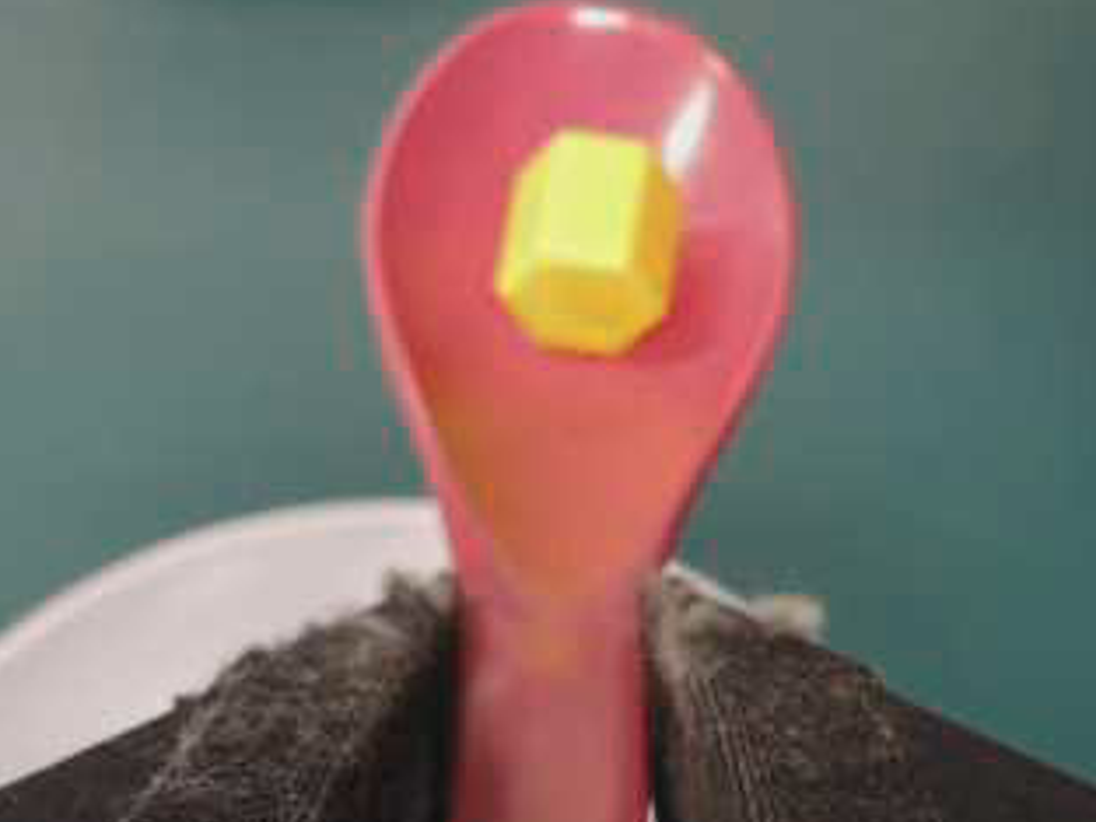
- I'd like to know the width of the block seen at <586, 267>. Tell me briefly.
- Looks like 0.015 metres.
